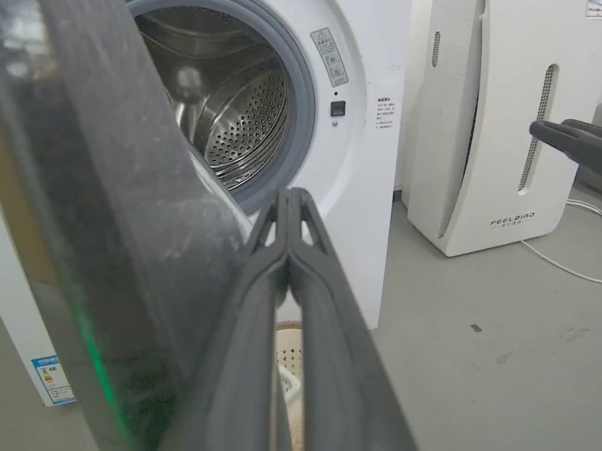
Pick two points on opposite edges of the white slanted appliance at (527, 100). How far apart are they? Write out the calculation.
Physical size: about 42.5 cm
Endpoints: (419, 81), (594, 113)
Apparent size = sqrt((594 - 419)^2 + (113 - 81)^2) = 178 px
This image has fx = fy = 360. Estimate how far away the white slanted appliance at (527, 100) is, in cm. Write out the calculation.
Depth = focal length * physical size / apparent size = 360 * 42.5 / 178 = 86.0 cm
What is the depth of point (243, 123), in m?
0.875
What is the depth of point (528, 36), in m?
0.722
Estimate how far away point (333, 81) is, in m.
0.509
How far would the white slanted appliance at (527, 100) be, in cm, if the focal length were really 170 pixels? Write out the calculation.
Depth = focal length * physical size / apparent size = 170 * 42.5 / 178 = 40.6 cm
